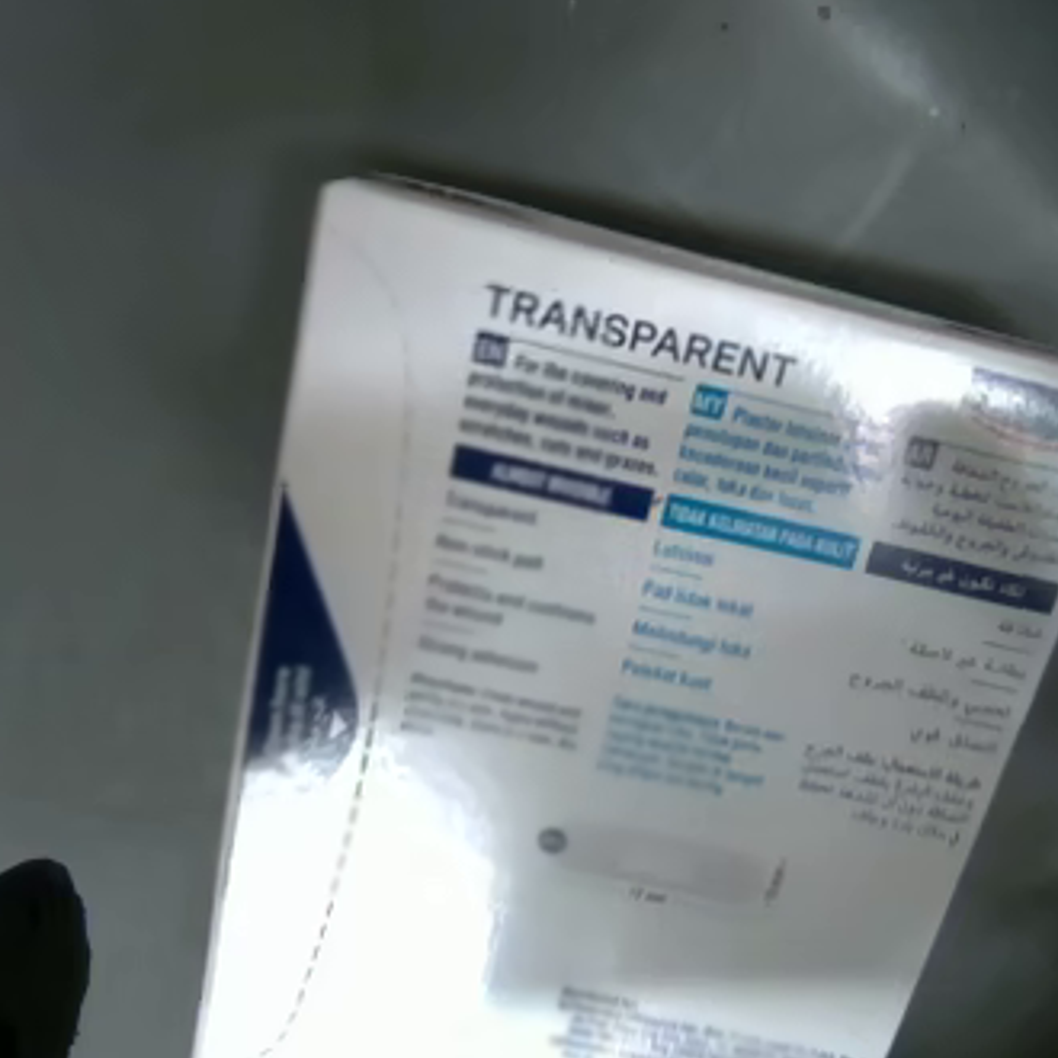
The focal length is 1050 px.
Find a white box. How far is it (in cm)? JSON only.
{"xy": [694, 501], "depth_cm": 10.7}
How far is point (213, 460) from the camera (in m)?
0.123
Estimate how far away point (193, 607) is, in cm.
12.9
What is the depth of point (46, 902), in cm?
9.0
